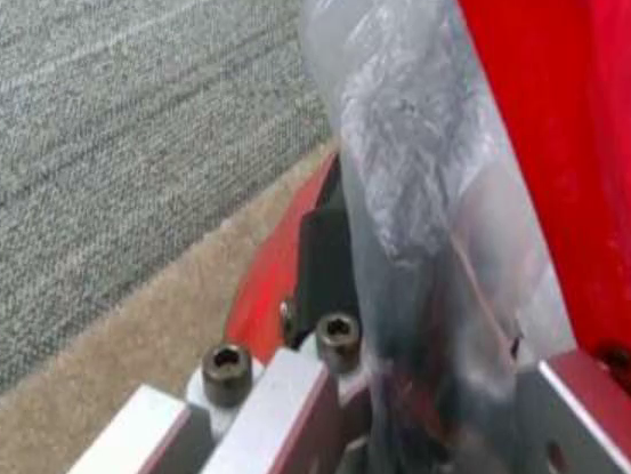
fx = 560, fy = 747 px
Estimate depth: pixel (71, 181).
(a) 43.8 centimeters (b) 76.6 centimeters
(a) 43.8 centimeters
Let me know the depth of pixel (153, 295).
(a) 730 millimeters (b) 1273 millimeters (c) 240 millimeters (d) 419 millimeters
(d) 419 millimeters
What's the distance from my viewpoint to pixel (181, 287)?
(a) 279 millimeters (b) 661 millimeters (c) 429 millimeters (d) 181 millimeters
(c) 429 millimeters
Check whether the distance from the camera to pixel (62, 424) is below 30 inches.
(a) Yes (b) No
(a) Yes
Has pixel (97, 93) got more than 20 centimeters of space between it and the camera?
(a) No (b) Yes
(b) Yes
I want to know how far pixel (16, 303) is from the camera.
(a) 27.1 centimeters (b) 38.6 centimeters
(b) 38.6 centimeters
